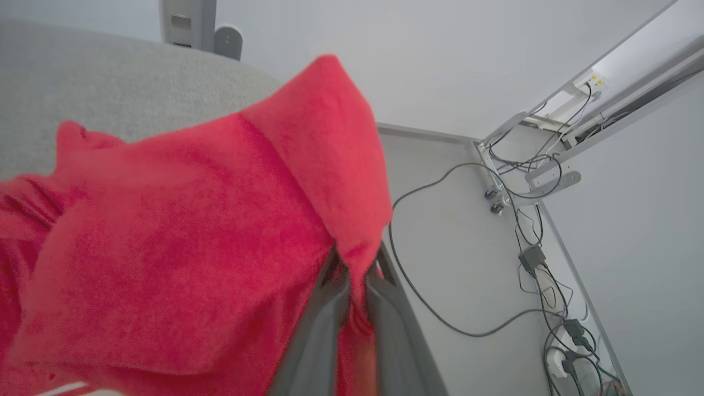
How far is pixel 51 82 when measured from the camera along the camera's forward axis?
201mm

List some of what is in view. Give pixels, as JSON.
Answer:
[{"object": "garment", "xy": [192, 237]}]

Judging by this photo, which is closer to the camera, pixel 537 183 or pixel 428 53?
pixel 428 53

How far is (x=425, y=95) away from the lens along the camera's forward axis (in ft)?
2.310

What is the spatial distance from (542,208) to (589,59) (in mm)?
494

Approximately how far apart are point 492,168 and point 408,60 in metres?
0.610

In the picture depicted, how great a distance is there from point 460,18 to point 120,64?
21.79 inches

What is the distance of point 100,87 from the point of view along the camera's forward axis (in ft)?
0.716

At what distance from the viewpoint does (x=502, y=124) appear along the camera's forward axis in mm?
889

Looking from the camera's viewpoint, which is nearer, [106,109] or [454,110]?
[106,109]

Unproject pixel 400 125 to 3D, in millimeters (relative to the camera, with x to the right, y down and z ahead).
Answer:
(145, -213, 805)

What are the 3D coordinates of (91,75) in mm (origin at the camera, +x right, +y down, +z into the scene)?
(-219, -104, 221)

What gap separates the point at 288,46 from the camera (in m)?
0.507

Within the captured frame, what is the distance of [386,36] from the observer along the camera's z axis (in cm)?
52.9

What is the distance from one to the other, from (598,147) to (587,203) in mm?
174

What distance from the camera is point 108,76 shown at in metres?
0.228

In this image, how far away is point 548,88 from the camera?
29.95 inches

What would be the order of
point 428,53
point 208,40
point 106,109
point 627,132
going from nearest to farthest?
point 106,109 < point 208,40 < point 428,53 < point 627,132
